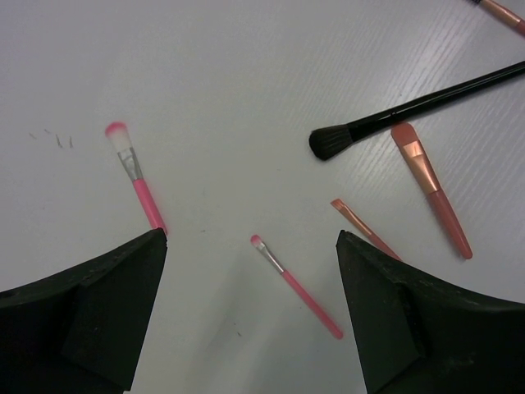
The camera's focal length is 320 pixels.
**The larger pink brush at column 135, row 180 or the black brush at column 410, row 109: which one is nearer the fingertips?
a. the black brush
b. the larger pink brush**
a

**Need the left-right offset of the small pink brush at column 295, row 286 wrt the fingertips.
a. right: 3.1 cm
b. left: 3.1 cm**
a

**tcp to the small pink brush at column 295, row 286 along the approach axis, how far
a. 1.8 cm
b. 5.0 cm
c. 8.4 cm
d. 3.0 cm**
d

